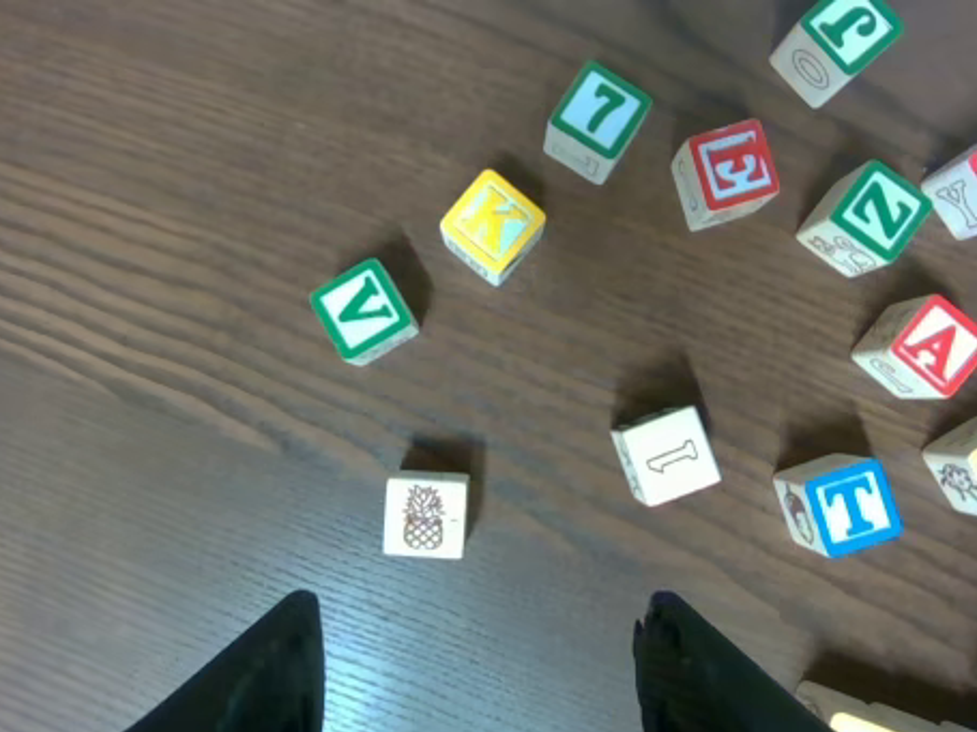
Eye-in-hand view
Cropping away the lower part of the picture bit by bit, which of the blue-lettered cube @ (840, 511) or the red-lettered cube @ (724, 164) is the last to remain?
(A) the red-lettered cube (B) the blue-lettered cube
A
Which side of the red-lettered cube @ (724, 164) would you tap to send it away from the middle of the picture, left or right?
(A) right (B) left
B
Suppose you stand behind the camera facing the same way. Which shoulder, right or left, is the red-lettered cube @ (724, 164) closer to?
(A) right (B) left
A
After the yellow-faced cube @ (497, 222) and the blue-lettered cube @ (840, 511) trade places, the blue-lettered cube @ (840, 511) ends up on which side of where it started in the image, left or right?
(A) left (B) right
A
Which way, leftward or rightward in the camera's view, must the blue-lettered cube @ (840, 511) be slid to knock into the yellow-faced cube @ (497, 222)?
(A) rightward (B) leftward
B
Trimming the image upward from its lower edge, which of the blue-lettered cube @ (840, 511) or the yellow-faced cube @ (497, 222) is the first to be trimmed off?
(A) the yellow-faced cube (B) the blue-lettered cube
B
